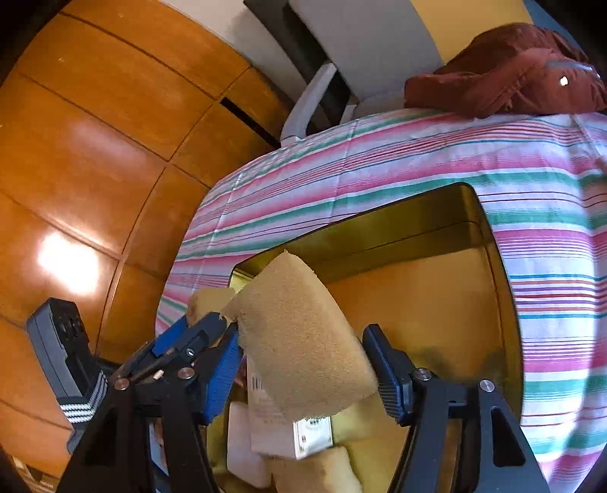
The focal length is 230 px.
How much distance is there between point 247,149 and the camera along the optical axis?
3.124ft

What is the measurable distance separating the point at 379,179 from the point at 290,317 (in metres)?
0.211

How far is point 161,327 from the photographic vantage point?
538 mm

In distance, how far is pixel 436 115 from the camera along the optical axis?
8.52 inches

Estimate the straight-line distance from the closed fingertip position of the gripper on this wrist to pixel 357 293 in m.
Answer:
0.098

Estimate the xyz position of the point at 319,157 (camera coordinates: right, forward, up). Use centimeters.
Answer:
(2.7, 34.4, 17.3)

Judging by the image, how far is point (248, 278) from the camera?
29.2 centimetres

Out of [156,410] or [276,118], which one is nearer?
[156,410]

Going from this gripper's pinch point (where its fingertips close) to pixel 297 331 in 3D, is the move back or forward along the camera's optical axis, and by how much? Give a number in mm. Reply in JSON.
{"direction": "back", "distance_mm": 31}

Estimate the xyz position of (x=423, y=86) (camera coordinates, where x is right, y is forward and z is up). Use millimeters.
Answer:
(155, 203, 230)

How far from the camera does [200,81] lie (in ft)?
2.357

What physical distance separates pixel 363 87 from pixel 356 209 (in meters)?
0.719

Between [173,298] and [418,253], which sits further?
[173,298]

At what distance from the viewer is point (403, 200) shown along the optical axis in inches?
6.23

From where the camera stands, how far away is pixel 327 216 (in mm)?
280

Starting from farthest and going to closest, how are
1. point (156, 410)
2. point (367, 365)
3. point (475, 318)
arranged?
point (475, 318)
point (367, 365)
point (156, 410)

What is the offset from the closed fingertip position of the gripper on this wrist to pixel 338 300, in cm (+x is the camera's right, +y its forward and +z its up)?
(3.4, 9.4, 0.3)

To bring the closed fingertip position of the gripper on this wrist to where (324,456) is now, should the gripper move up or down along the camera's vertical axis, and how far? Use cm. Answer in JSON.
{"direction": "down", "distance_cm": 10.2}

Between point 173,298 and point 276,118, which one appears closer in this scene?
point 173,298

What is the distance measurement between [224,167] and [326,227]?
853 millimetres

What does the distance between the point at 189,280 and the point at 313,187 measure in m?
0.362

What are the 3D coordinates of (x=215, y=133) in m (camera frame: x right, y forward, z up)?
(-0.369, 0.825, 0.560)

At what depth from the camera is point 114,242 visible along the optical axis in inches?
23.28

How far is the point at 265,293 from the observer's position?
0.114 metres

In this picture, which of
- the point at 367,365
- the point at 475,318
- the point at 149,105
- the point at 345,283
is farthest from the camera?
the point at 149,105

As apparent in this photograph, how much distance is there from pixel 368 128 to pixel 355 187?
0.389 feet

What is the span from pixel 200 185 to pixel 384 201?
0.798 m
